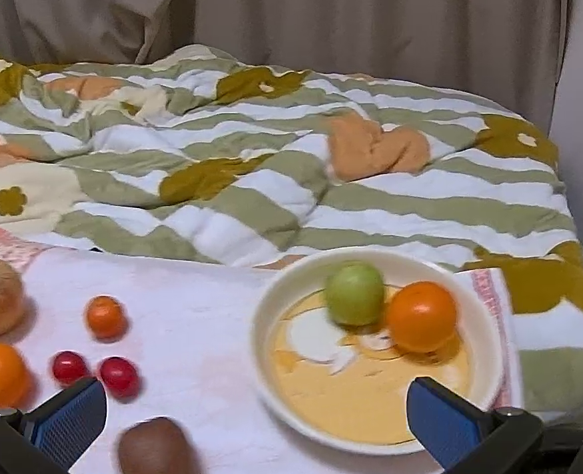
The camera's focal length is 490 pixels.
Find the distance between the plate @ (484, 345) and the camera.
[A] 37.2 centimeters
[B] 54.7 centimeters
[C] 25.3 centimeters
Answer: A
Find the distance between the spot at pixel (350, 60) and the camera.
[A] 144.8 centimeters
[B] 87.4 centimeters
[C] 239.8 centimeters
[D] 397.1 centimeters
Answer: A
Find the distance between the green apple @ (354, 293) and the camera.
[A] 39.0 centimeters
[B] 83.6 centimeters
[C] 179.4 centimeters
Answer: A
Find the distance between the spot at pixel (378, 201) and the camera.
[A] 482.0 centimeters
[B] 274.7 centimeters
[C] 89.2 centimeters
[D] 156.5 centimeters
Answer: C
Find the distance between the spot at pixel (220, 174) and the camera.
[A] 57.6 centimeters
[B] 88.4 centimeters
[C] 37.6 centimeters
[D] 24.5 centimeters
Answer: B
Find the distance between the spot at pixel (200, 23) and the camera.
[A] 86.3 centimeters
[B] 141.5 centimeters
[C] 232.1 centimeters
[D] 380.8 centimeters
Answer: B
